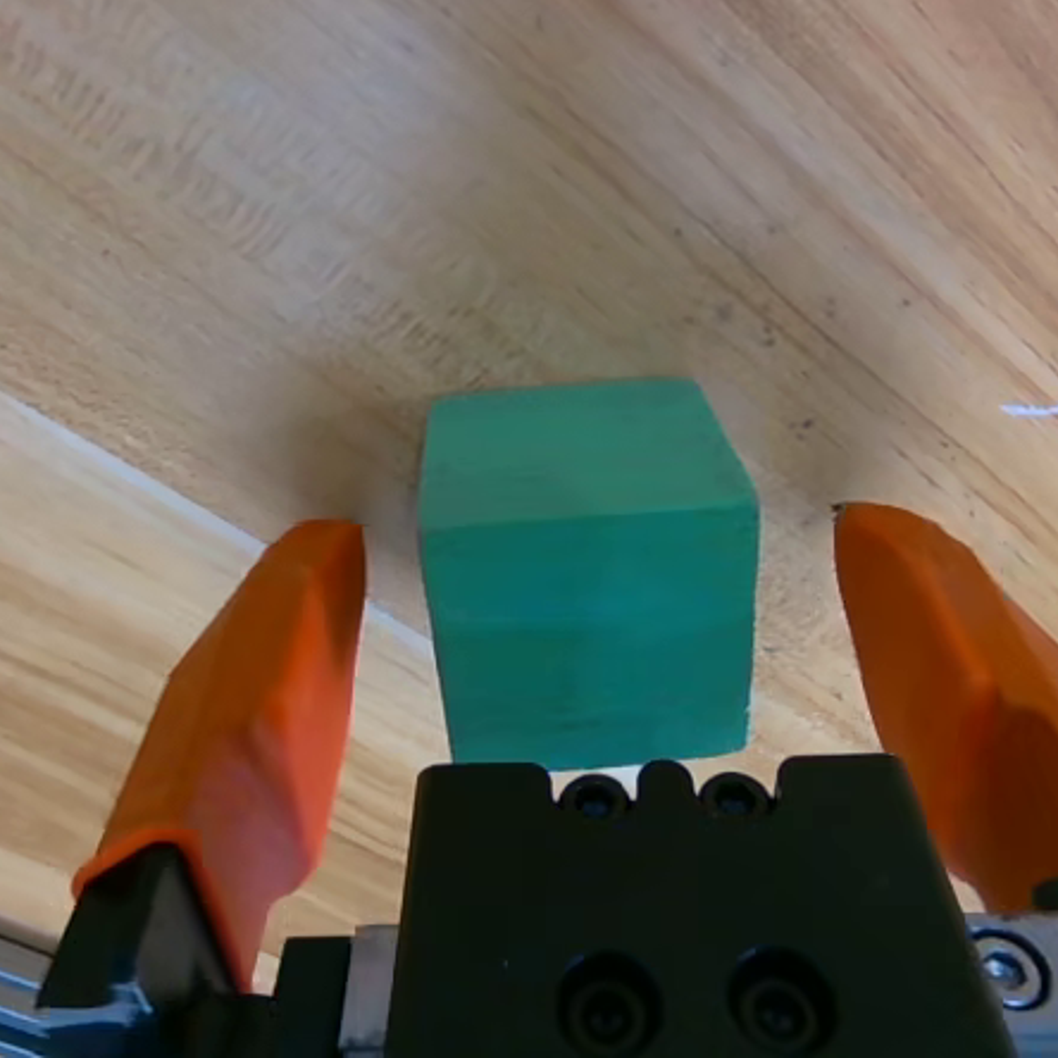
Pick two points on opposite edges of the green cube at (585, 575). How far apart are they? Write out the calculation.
True size ≈ 3.9 cm
Endpoints: (426, 588), (756, 562)
Apparent size = √((756 - 426)² + (588 - 562)²) = 331 px
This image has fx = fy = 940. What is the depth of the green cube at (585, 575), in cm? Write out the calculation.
Depth = focal length · true size / apparent size = 940 · 3.9 / 331 = 11.1 cm
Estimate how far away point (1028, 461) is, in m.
0.155
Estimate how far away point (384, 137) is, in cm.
12.5
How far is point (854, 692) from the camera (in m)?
0.178
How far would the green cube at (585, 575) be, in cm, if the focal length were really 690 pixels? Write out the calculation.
Depth = focal length · true size / apparent size = 690 · 3.9 / 331 = 8.1 cm
